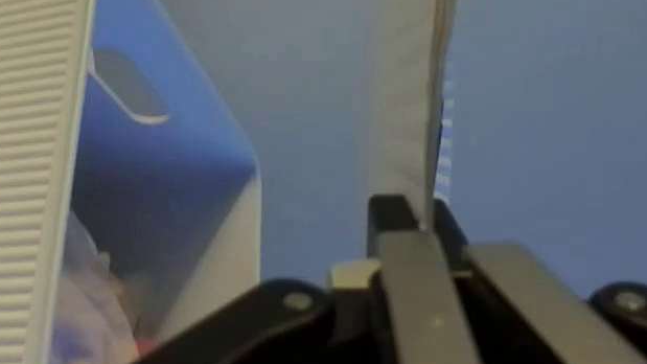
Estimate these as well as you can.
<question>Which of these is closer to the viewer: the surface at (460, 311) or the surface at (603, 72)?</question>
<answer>the surface at (460, 311)</answer>
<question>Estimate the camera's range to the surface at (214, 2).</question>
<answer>~82.2cm</answer>
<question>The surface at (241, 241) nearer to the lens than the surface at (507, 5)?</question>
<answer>yes</answer>
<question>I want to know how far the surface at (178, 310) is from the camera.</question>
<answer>~57.7cm</answer>
